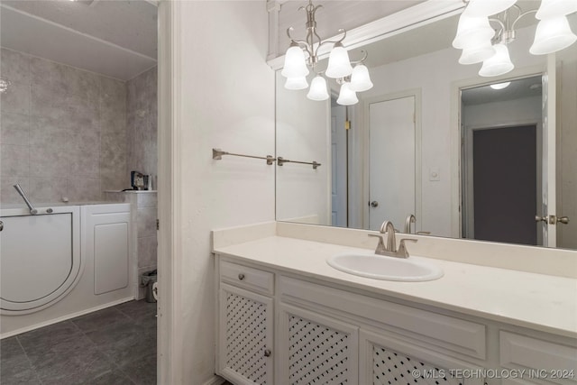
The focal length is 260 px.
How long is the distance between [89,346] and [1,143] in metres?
2.17

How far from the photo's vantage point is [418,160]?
4.67 feet

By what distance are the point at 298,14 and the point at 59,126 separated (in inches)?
111

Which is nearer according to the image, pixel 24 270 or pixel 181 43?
pixel 181 43

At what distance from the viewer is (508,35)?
1.14 m

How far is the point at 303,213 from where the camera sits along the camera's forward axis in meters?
1.87

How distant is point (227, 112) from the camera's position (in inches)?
61.2

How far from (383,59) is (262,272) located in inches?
52.7

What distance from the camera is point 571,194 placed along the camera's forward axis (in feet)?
3.52

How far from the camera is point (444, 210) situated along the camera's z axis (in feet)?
4.41

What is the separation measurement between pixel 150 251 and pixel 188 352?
1658 mm

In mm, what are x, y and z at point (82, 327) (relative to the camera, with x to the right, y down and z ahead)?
(-1629, 1069, 2080)

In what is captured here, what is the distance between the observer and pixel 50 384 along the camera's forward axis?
4.83ft

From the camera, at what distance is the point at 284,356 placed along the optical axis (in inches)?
46.9

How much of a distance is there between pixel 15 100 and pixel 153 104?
122cm

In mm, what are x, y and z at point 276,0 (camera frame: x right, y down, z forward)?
(-82, -1299, 1780)

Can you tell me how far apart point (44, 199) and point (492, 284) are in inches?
148

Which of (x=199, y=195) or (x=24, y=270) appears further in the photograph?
(x=24, y=270)

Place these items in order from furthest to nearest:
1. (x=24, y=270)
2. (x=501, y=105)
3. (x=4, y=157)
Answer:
(x=4, y=157) > (x=24, y=270) > (x=501, y=105)

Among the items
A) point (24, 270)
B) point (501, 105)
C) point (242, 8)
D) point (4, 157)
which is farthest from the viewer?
point (4, 157)

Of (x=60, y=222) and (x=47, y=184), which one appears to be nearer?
(x=60, y=222)

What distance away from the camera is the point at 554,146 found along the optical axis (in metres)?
1.10

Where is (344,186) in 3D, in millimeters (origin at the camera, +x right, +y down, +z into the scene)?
(367, -41, 1714)
